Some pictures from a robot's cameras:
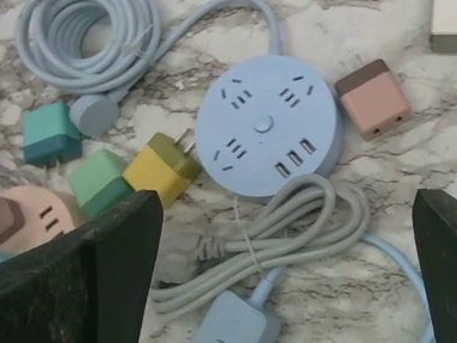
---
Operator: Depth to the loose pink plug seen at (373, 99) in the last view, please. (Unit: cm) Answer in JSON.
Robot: {"answer_cm": 35.0}
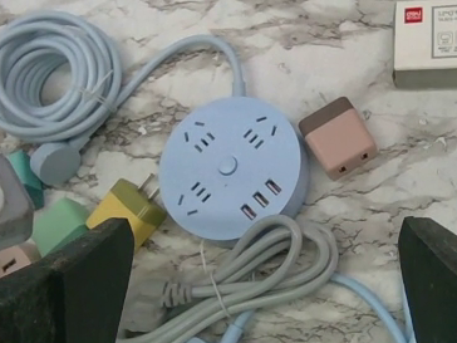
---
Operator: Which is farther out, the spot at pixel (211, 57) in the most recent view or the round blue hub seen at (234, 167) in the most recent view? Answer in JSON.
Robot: {"answer": "spot at pixel (211, 57) in the most recent view"}
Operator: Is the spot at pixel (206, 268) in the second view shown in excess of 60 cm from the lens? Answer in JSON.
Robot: {"answer": false}
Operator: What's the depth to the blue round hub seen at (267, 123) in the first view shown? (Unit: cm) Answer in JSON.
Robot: {"answer_cm": 37.3}
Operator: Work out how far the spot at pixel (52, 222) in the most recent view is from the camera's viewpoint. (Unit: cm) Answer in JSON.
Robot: {"answer_cm": 43.4}
